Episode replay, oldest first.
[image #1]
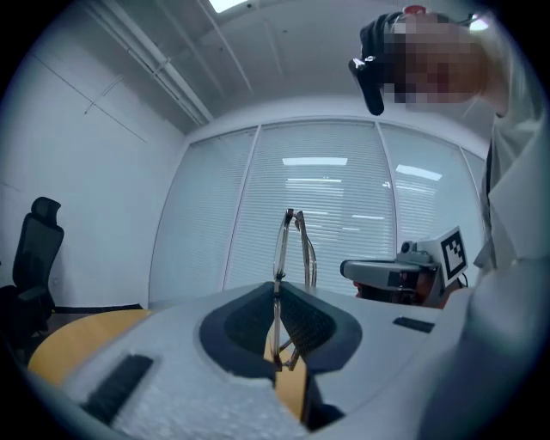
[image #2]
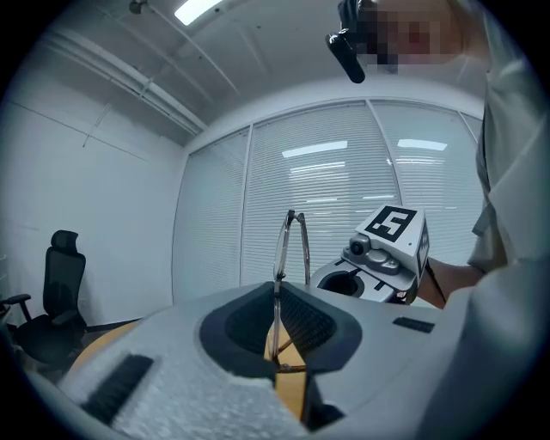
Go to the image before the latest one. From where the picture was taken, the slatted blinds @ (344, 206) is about 77.4 cm away.
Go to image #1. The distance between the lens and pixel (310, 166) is 91.3 cm.
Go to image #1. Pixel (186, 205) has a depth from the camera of 116.7 cm.
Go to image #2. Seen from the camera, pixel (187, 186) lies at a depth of 143.6 cm.
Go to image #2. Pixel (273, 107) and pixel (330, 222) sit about 128.3 cm from each other.
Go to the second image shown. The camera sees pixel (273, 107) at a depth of 111.0 cm.
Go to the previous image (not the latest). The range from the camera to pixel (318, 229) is 78.3 cm.
